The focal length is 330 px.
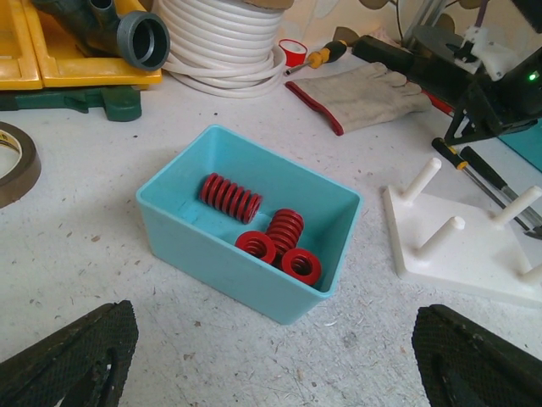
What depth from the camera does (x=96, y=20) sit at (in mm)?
338

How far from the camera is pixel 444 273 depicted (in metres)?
0.320

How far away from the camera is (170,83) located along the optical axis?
1.421 feet

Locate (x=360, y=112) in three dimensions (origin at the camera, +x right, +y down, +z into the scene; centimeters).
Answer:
(12.2, -13.8, 47.9)

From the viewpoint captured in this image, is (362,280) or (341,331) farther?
(362,280)

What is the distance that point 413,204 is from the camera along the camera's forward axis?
37.5cm

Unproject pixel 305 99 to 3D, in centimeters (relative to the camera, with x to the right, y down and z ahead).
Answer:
(4.3, -16.0, 48.8)

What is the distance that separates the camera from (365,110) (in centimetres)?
48.5

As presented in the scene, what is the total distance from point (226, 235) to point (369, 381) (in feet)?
0.538

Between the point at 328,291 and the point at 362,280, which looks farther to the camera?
the point at 362,280

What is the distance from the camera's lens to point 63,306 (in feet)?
0.744

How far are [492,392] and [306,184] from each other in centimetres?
22.9

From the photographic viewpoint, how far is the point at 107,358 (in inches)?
3.19

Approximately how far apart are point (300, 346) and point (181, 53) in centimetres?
36.5

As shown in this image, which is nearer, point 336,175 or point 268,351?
point 268,351

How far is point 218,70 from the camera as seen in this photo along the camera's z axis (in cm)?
41.6

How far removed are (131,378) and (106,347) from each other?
15.8 centimetres

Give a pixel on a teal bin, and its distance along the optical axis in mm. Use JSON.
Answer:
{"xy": [203, 246], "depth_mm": 220}
